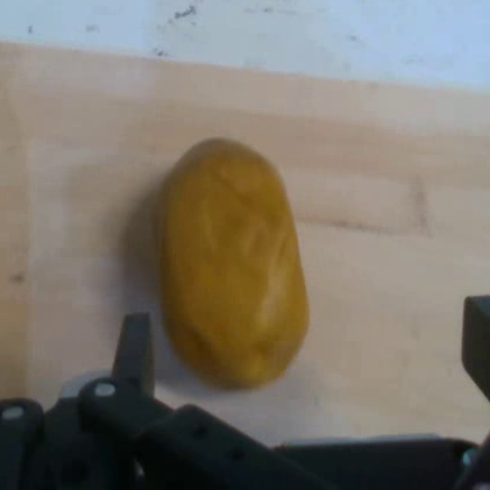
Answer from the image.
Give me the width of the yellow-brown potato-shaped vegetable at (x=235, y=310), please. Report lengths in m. 0.047
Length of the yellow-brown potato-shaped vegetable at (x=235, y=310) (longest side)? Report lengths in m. 0.089
